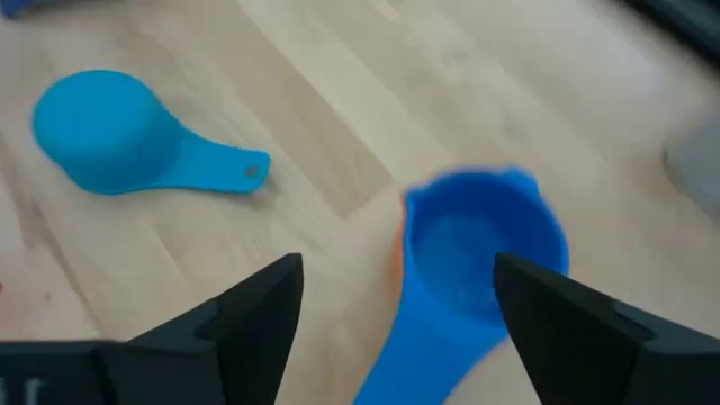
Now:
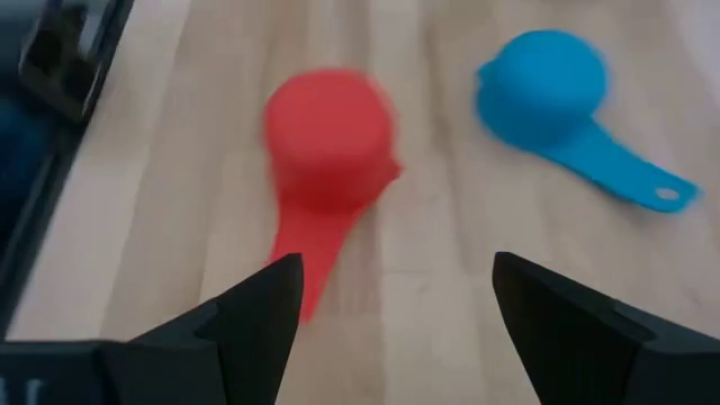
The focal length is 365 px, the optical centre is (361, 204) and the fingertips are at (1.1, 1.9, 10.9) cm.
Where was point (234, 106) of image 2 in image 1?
out of view
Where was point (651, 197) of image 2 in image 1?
[243, 180]
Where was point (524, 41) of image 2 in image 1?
[46, 101]
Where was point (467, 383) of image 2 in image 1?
out of view
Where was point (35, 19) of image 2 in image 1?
out of view
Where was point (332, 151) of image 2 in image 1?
out of view
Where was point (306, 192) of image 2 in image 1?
out of view
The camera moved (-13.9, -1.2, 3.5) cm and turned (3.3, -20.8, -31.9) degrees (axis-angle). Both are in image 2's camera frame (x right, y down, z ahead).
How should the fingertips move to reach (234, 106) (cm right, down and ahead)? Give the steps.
Match in image 1: out of view, so can't triangulate
Estimated depth ≈ 23.8 cm
Right of the camera = (x - centre x) × depth / focal length = (234 - 361) × 23.8 / 365 = -8.3 cm
Down from the camera = (y - centre y) × depth / focal length = (106 - 204) × 23.8 / 365 = -6.4 cm
Offset = (right, down, depth) - fingertips = (-8.3, -6.4, 23.8) - (1.1, 1.9, 10.9) = (-9.4, -8.3, 12.9) cm
Between the fingers? no
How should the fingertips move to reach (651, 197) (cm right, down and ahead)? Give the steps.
Match in image 1: (243, 180)
Lens distortion: small
Corrected for the turn = (243, 180) rotated by (-3.3, 20.8, 31.9) degrees = (396, 180)
Parallax in x = 396 - 651 = -255 px
Pixels from centre = 396 - 361 = 35 px
Depth = (focal length × move right - pixels from centre × move ahead) / parallax = (365 × (-13.9) - 35 × 3.5) / (-255) = (-5073.5 - 122.5) / (-255) = -5196 / (-255) = 20.4 cm
Right of the camera ≈ 16.4 cm
Down from the camera ≈ -0.4 cm
Offset = (right, down, depth) - fingertips = (16.4, -0.4, 20.4) - (1.1, 1.9, 10.9) = (15.3, -2.3, 9.5) cm
Between the fingers? no
